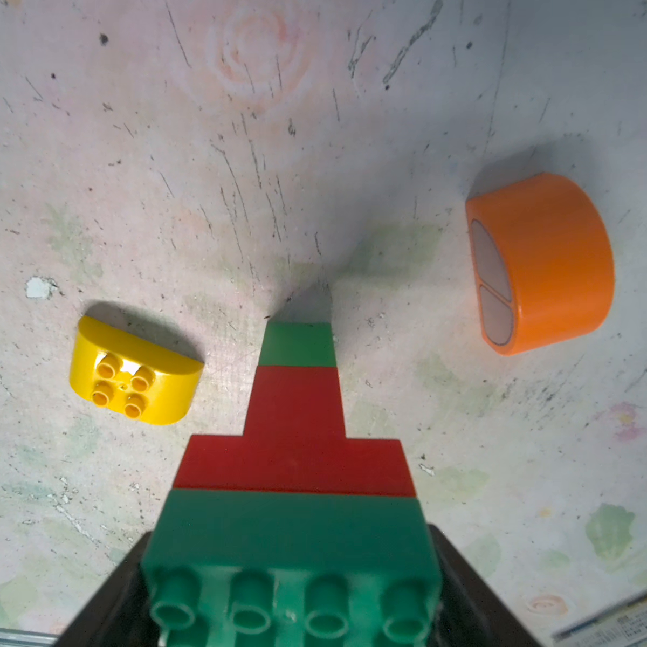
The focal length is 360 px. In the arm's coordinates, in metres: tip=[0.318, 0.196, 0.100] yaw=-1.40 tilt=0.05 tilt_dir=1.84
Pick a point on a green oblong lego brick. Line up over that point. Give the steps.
Green oblong lego brick: pixel (295, 344)
Spot straight below the gripper: (292, 352)
Error right in the image ≈ 0.001 m
Error up in the image ≈ 0.018 m
Image right, in the arm's axes = (cos(yaw), sin(yaw)) = (cos(-1.40), sin(-1.40)) = (0.170, -0.985)
Image up, in the arm's axes = (-sin(yaw), cos(yaw)) = (0.985, 0.170)
Move = error right × image right + error up × image up = 0.001 × (0.170, -0.985) + 0.018 × (0.985, 0.170) = (0.018, 0.002) m
Target = tip + move = (0.318, 0.196) + (0.018, 0.002) = (0.336, 0.198) m
Length of the move = √(0.018² + 0.002²) = 0.018 m
Lined up before the move (within 0.02 m)? 0.018 < 0.02, so yes
